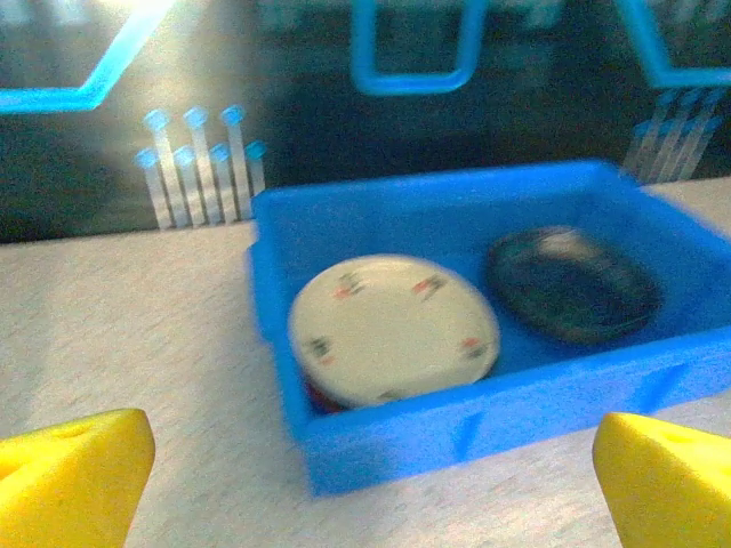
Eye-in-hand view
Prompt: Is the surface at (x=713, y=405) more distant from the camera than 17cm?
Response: yes

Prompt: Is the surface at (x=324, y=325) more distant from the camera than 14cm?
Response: yes

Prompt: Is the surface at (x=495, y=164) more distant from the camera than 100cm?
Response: no

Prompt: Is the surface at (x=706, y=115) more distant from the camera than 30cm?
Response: yes

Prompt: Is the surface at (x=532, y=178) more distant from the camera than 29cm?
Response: yes

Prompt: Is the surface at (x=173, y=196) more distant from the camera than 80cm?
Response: no

